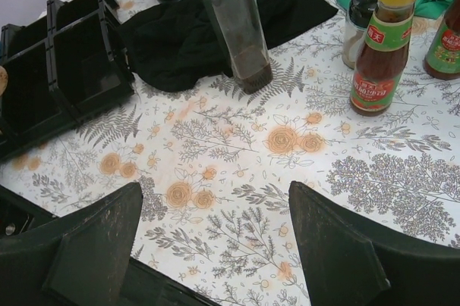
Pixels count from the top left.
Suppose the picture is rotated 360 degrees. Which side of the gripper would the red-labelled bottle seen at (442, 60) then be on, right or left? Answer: right
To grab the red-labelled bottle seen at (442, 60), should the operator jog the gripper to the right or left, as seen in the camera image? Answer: right
